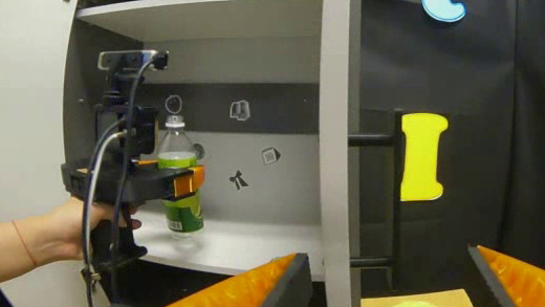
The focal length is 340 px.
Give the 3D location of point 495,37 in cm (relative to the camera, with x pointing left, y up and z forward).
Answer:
(-75.0, 44.9, 90.0)

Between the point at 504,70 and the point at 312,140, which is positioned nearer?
the point at 312,140

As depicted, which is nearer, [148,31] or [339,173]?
[339,173]

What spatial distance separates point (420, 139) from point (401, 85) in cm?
20.5

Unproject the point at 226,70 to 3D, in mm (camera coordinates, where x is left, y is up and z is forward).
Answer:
(112, 208, 751)

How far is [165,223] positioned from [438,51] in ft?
3.198

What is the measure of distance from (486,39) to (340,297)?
112.2 centimetres

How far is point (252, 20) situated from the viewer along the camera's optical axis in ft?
1.863

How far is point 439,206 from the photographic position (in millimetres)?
1007

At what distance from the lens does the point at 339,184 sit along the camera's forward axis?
17.9cm

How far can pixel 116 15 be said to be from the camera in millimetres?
513

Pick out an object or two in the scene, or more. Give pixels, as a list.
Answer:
- bottle (186, 214)

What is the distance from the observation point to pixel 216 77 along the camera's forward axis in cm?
75.8

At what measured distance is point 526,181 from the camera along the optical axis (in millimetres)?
876

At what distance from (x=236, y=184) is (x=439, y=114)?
2.199 ft

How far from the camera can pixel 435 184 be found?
3.258 feet

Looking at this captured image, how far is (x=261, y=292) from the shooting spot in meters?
0.126

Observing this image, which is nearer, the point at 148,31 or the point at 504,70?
the point at 148,31
